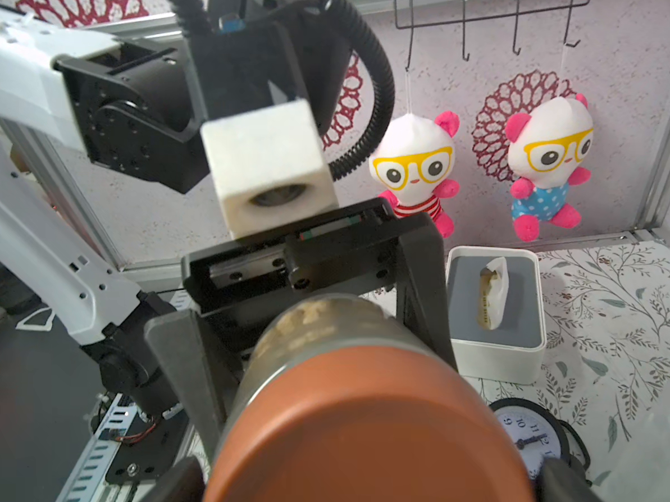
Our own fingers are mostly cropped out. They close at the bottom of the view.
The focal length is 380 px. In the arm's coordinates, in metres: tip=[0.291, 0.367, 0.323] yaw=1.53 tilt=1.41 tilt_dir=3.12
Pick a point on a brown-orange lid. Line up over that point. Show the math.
Brown-orange lid: pixel (361, 480)
Spot straight below the gripper: (373, 482)
Error right in the image ~ -0.002 m
Error up in the image ~ -0.008 m
Image right, in the arm's axes = (cos(yaw), sin(yaw)) = (cos(1.53), sin(1.53)) = (0.041, 0.999)
Image up, in the arm's axes = (-sin(yaw), cos(yaw)) = (-0.999, 0.041)
Move = error right * image right + error up * image up = -0.002 * (0.041, 0.999) + (-0.008) * (-0.999, 0.041) = (0.008, -0.002) m
Goal = tip + move = (0.291, 0.367) + (0.008, -0.002) = (0.299, 0.365) m
Distance to move = sqrt(0.008**2 + (-0.002)**2) = 0.008 m
Lined up already (within 0.02 m)? 0.008 < 0.02, so yes
